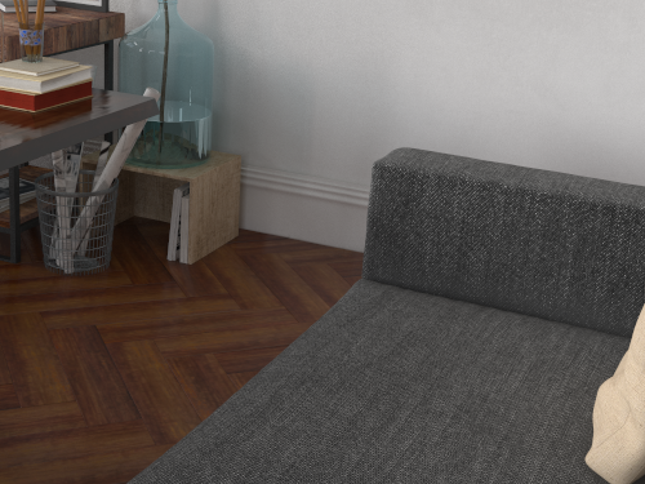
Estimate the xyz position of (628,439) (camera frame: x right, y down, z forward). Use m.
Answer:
(0.50, 0.32, 1.88)

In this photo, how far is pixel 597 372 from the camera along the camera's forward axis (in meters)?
2.30

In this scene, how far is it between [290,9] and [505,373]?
199cm

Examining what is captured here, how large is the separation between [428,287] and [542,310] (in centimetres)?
28

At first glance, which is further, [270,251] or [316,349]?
[270,251]

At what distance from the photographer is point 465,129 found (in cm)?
376

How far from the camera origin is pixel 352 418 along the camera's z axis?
204 cm

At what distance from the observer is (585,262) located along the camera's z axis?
8.45 feet

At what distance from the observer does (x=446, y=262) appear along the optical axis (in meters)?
2.71

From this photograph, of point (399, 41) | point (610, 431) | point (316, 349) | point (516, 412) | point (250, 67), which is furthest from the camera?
point (250, 67)

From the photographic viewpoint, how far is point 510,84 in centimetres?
365

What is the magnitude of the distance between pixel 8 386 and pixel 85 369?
8.1 inches

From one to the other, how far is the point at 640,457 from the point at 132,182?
8.75ft

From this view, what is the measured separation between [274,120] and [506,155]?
84 centimetres

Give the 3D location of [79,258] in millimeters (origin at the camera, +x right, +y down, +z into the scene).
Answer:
(-785, 53, 3721)

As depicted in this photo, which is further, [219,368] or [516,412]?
[219,368]

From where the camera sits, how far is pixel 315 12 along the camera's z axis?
3846 millimetres

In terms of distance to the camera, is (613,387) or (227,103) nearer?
(613,387)

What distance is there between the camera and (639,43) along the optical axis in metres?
3.46

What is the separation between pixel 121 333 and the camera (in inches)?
128

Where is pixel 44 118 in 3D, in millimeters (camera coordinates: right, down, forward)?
(-604, -270, 2490)

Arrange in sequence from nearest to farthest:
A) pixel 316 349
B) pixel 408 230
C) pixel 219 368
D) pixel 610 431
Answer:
pixel 610 431
pixel 316 349
pixel 408 230
pixel 219 368

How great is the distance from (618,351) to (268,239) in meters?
1.87
